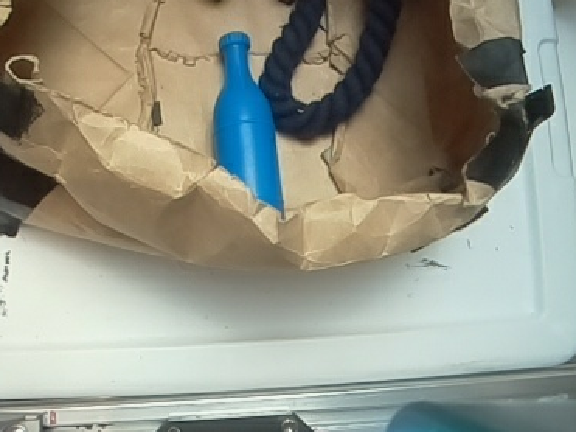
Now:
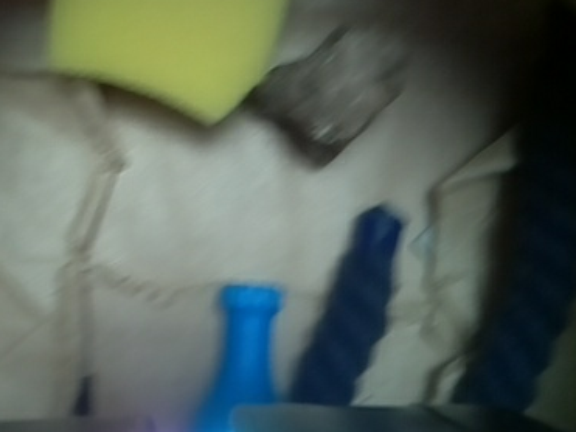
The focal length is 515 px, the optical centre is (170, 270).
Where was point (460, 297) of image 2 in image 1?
[342, 46]
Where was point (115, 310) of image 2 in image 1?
[166, 69]
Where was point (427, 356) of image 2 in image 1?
[326, 78]
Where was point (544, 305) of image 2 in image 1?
[381, 28]
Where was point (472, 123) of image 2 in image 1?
out of view
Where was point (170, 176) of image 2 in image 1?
[187, 2]
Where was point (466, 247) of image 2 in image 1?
[343, 18]
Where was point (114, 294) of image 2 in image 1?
[165, 61]
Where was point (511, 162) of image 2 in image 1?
out of view
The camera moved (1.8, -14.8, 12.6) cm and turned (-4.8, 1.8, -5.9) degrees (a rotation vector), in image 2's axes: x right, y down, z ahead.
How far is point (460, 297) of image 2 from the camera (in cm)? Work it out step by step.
Match in image 1: (342, 46)
Lens distortion: too large to triangulate
Depth by eye ≈ 14.8 cm
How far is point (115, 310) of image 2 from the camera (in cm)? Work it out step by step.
Match in image 1: (166, 69)
Lens distortion: small
Without the rotation = (166, 69) rotated by (4.8, -1.8, 5.9) degrees = (173, 17)
Parallax in y = 17 - 310 = -293 px
Pixels from centre = 17 - 270 = -253 px
Depth = (focal length * move down - pixels from centre * move ahead) / parallax = (515 * (-14.8) - (-253) * 12.6) / (-293) = (-7622 - (-3187.8)) / (-293) = -4434.2 / (-293) = 15.1 cm
